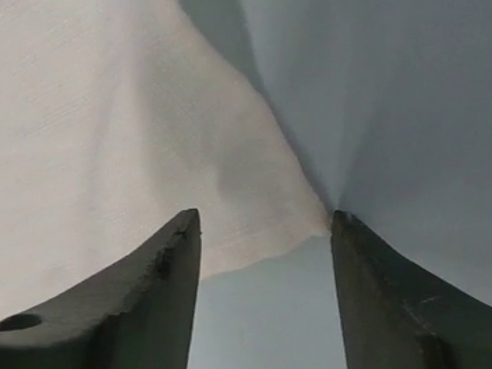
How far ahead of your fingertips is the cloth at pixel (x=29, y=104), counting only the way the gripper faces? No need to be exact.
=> Approximately 5 centimeters.
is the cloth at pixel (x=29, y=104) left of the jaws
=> Yep.
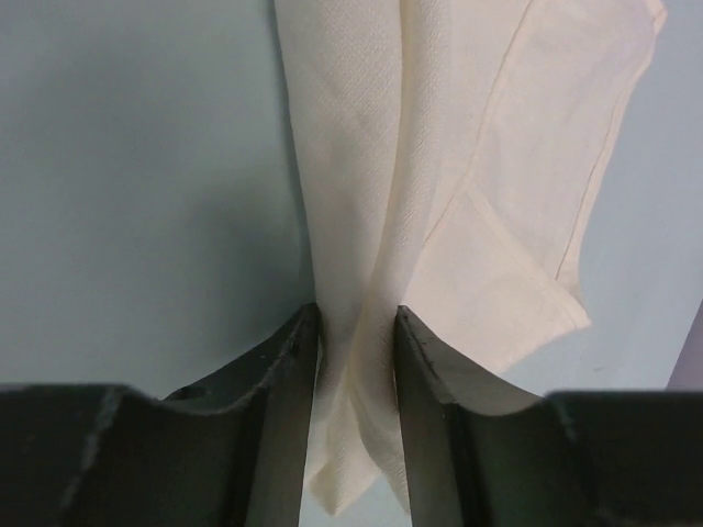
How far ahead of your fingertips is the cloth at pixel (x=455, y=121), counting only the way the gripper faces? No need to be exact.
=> Approximately 8 centimeters.
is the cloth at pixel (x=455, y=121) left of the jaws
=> Nope.
